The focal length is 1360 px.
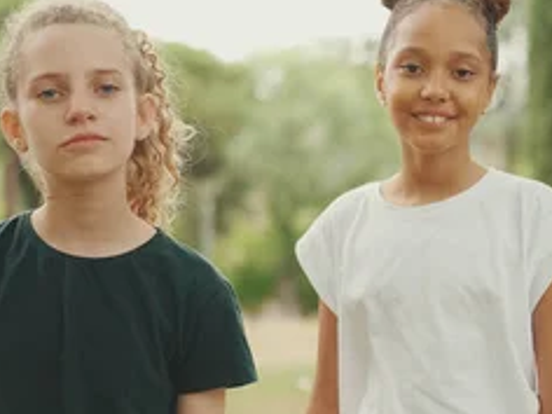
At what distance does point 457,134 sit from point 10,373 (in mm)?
811

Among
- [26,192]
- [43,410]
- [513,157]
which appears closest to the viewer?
[43,410]

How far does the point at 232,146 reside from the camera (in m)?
34.1

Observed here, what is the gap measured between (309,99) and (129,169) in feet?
109

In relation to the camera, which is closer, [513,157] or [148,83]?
[148,83]

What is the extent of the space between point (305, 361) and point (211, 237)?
1921 cm

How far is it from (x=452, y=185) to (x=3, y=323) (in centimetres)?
76

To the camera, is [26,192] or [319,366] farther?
[26,192]

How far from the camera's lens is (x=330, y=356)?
2.36 metres

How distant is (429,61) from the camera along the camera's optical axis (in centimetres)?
228

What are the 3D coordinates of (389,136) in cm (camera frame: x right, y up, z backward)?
(296, 183, -3550)

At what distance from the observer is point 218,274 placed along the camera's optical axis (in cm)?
218

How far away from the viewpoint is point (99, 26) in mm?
2238

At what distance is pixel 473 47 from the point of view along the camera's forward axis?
7.50 feet

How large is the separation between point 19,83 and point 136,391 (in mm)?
531

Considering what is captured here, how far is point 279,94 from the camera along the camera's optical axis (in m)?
36.3

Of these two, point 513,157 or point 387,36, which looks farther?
point 513,157

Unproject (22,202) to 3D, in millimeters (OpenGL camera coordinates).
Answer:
(-4511, 77, -25004)

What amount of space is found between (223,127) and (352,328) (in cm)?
2905

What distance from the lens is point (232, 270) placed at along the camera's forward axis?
29632 mm

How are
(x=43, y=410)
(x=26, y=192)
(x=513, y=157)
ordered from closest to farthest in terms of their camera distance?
1. (x=43, y=410)
2. (x=26, y=192)
3. (x=513, y=157)

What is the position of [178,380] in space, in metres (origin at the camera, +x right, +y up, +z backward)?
(-0.15, -0.27, -2.16)

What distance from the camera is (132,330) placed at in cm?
212
